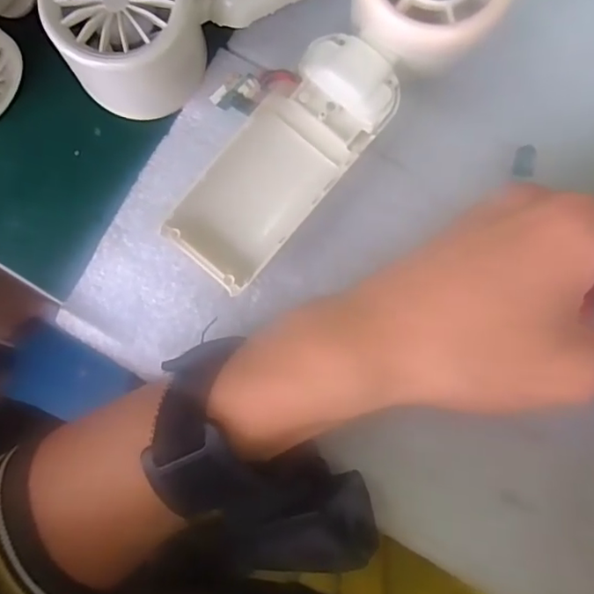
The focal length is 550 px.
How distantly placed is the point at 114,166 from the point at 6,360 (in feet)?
2.56

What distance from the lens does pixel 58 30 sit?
189 millimetres

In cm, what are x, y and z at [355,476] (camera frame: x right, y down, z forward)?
(2.3, 7.0, 22.5)

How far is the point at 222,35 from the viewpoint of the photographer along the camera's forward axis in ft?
0.77

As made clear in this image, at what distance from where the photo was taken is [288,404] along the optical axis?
0.18 metres

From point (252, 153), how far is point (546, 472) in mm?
180

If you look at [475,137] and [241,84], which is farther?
[475,137]

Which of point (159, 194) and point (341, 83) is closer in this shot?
point (341, 83)

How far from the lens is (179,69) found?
0.21 metres

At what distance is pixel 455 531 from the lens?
0.795 ft

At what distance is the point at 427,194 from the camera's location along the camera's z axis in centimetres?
23.7

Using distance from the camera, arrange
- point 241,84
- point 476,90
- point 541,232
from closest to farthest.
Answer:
point 541,232 → point 241,84 → point 476,90

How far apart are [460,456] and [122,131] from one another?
209 mm

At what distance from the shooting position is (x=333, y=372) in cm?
17.8

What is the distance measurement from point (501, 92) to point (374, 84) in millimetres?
68

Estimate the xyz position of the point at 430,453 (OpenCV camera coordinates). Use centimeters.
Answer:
(5.7, 6.7, 24.4)

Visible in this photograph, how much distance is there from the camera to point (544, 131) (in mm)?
240

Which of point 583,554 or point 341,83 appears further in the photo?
point 583,554

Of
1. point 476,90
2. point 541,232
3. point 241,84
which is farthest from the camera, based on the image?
point 476,90

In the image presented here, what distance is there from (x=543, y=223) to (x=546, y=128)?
0.09 meters

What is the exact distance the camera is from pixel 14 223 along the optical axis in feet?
0.81

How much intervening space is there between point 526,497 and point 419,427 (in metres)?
0.05

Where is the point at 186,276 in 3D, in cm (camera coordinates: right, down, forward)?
(-4.9, -0.9, 24.1)
